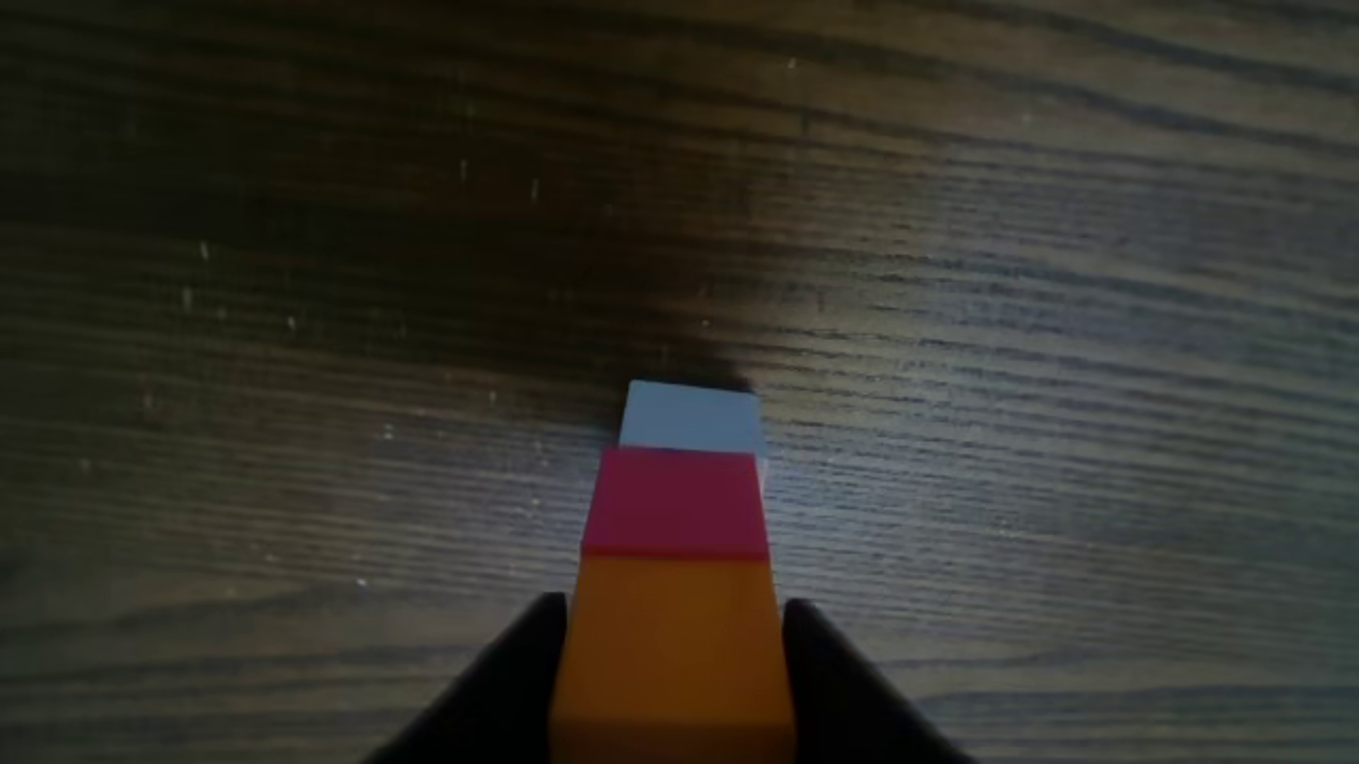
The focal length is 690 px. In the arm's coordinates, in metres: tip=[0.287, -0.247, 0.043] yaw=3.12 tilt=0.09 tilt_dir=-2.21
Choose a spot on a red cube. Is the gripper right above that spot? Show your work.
Red cube: pixel (676, 506)
Where the gripper would land: (668, 454)
Offset right in the picture: about 0.002 m
Offset up in the picture: about 0.014 m, after correcting for the viewing angle (in raw pixels, the point is below the landing spot)
Picture right, in the arm's axes = (cos(yaw), sin(yaw)) = (cos(3.12), sin(3.12)) = (-1.000, 0.022)
Picture up, in the arm's axes = (-sin(yaw), cos(yaw)) = (-0.022, -1.000)
Move = offset right * picture right + offset up * picture up = 0.002 * (-1.000, 0.022) + 0.014 * (-0.022, -1.000) = (-0.002, -0.014) m
Goal = tip + move = (0.287, -0.247) + (-0.002, -0.014) = (0.285, -0.261) m
Distance to move = sqrt((-0.002)^2 + (-0.014)^2) = 0.014 m
Lined up (within 0.02 m)? 0.014 < 0.02, so yes
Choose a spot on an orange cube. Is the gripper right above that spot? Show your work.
Orange cube: pixel (676, 690)
Where the gripper would land: (668, 454)
Offset right in the picture: about 0.002 m
Offset up in the picture: about 0.012 m, after correcting for the viewing angle (in raw pixels, the point is below the landing spot)
Picture right, in the arm's axes = (cos(yaw), sin(yaw)) = (cos(3.12), sin(3.12)) = (-1.000, 0.022)
Picture up, in the arm's axes = (-sin(yaw), cos(yaw)) = (-0.022, -1.000)
Move = offset right * picture right + offset up * picture up = 0.002 * (-1.000, 0.022) + 0.012 * (-0.022, -1.000) = (-0.002, -0.012) m
Goal = tip + move = (0.287, -0.247) + (-0.002, -0.012) = (0.285, -0.259) m
Distance to move = sqrt((-0.002)^2 + (-0.012)^2) = 0.012 m
Lined up (within 0.02 m)? 0.012 < 0.02, so yes
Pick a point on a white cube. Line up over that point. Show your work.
White cube: pixel (691, 417)
Where the gripper would land: (668, 454)
Offset right in the picture: about 0.005 m
Offset up in the picture: about 0.013 m
Picture right, in the arm's axes = (cos(yaw), sin(yaw)) = (cos(3.12), sin(3.12)) = (-1.000, 0.022)
Picture up, in the arm's axes = (-sin(yaw), cos(yaw)) = (-0.022, -1.000)
Move = offset right * picture right + offset up * picture up = 0.005 * (-1.000, 0.022) + 0.013 * (-0.022, -1.000) = (-0.005, -0.013) m
Goal = tip + move = (0.287, -0.247) + (-0.005, -0.013) = (0.282, -0.260) m
Distance to move = sqrt((-0.005)^2 + (-0.013)^2) = 0.014 m
Lined up before moving (within 0.02 m)? 0.014 < 0.02, so yes
